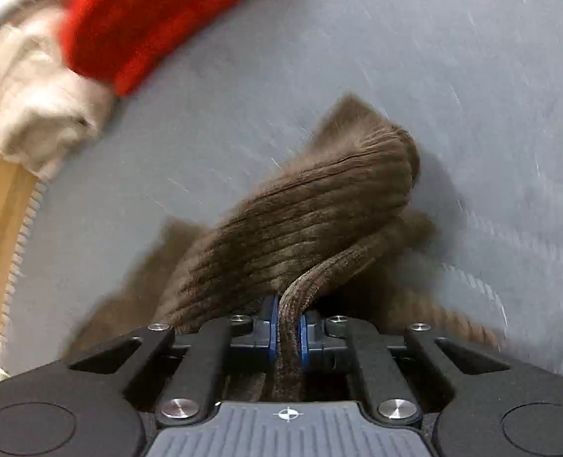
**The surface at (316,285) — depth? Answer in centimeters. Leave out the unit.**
13.5

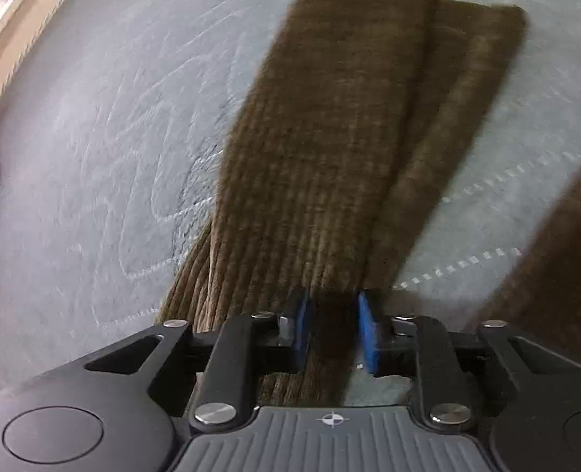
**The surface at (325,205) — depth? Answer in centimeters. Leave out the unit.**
14.4

